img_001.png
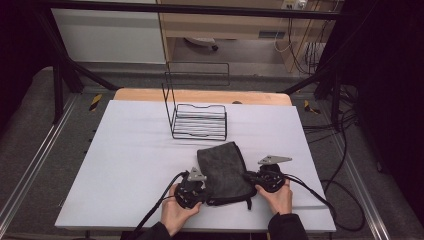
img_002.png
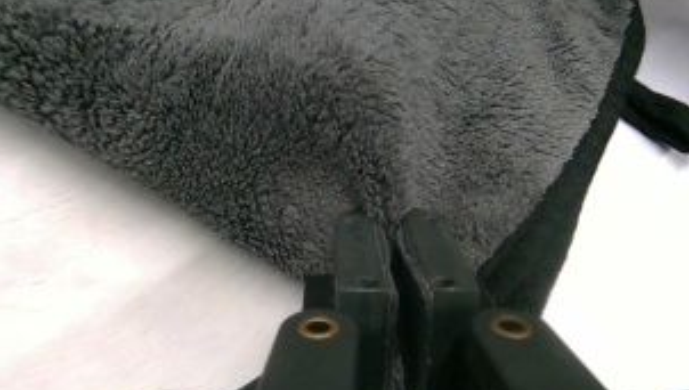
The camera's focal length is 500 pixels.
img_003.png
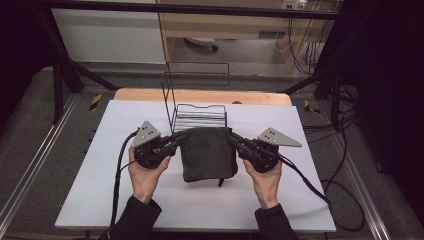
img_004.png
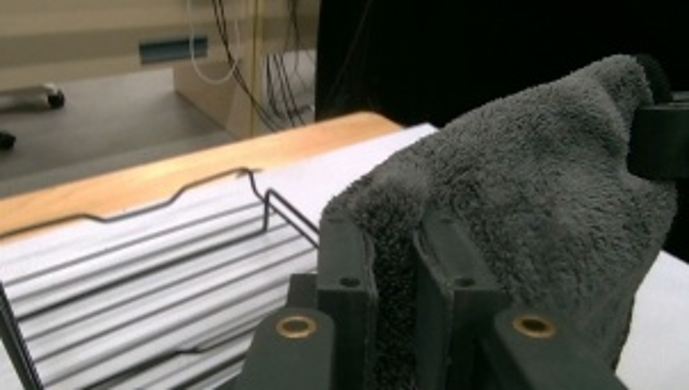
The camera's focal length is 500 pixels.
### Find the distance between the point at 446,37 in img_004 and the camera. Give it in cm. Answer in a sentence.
The depth of the point at 446,37 in img_004 is 147.0 cm.

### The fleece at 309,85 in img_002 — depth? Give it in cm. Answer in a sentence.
The distance between the lens and the fleece at 309,85 in img_002 is 10.5 cm.

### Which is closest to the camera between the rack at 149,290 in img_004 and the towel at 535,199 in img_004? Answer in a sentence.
Out of the rack at 149,290 in img_004 and the towel at 535,199 in img_004, closest to the camera is the towel.

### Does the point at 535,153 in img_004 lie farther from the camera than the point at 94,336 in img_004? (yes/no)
no

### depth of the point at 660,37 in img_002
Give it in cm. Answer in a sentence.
The distance from the camera to the point at 660,37 in img_002 is 20.4 cm.

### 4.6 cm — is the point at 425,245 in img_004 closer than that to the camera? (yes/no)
no

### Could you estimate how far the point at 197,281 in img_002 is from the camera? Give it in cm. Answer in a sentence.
From the look of it, the point at 197,281 in img_002 is 11.4 cm from the camera.

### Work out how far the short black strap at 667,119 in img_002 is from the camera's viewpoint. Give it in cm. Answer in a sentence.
Measured from the camera, the short black strap at 667,119 in img_002 is 17.4 cm away.

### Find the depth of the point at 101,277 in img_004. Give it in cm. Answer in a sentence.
Relative to the camera, the point at 101,277 in img_004 sits at a depth of 35.7 cm.

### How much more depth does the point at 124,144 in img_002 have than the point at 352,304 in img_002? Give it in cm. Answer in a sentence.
The depth offset of the point at 124,144 in img_002 relative to the point at 352,304 in img_002 is 2.4 cm.

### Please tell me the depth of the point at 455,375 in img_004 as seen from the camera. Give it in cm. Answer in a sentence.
The point at 455,375 in img_004 sits 7.6 cm from the camera.

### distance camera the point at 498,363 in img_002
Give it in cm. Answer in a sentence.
The distance between the camera and the point at 498,363 in img_002 comes out to 6.3 cm.

